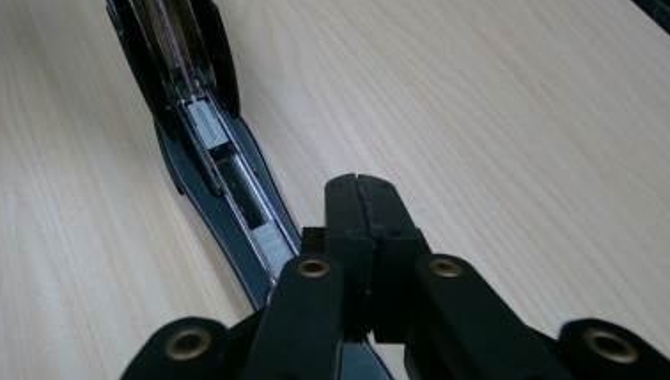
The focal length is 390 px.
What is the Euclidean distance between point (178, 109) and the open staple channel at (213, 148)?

Looks like 0.028 m.

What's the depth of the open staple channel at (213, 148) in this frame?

Approximately 0.194 m.

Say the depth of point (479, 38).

I'd say 0.321 m.

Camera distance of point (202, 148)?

Maybe 0.193 m.

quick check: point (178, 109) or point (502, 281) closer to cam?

That would be point (178, 109).

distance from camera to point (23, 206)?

I'd say 0.204 m.

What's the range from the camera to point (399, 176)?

The depth is 0.255 m.

